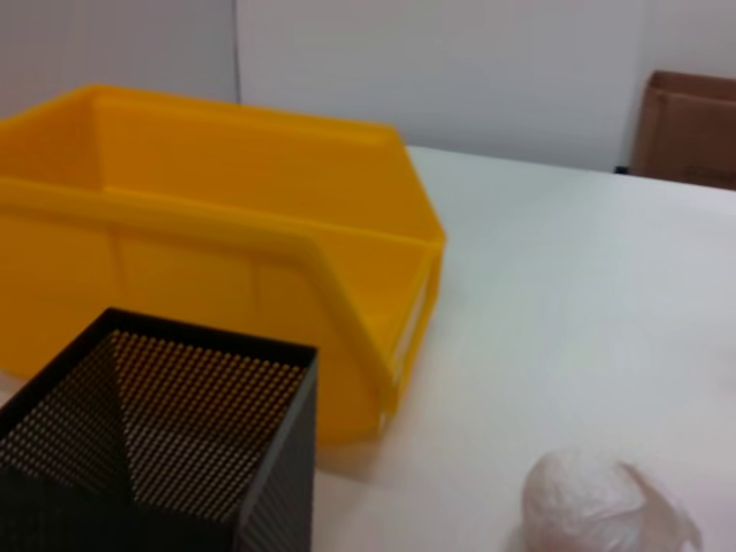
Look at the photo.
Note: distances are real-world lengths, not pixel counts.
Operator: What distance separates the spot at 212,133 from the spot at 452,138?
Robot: ~15.1 in
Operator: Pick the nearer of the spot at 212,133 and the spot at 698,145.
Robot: the spot at 212,133
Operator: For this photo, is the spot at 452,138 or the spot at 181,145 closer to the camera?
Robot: the spot at 181,145
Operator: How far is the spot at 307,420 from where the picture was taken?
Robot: ~8.4 in
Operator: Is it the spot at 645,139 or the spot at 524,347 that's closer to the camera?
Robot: the spot at 524,347
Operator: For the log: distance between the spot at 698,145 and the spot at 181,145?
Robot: ~83.4 in
